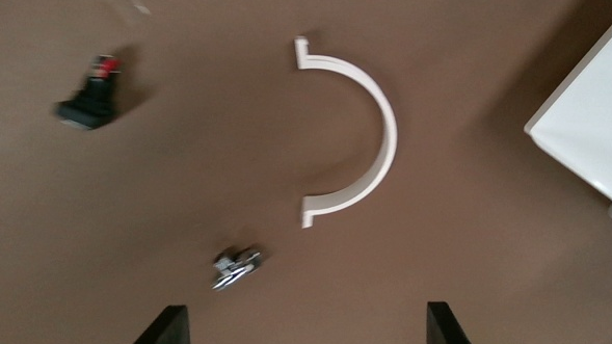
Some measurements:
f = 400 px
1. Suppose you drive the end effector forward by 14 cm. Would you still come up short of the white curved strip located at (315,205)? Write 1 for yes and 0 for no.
1
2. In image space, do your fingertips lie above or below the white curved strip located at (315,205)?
below
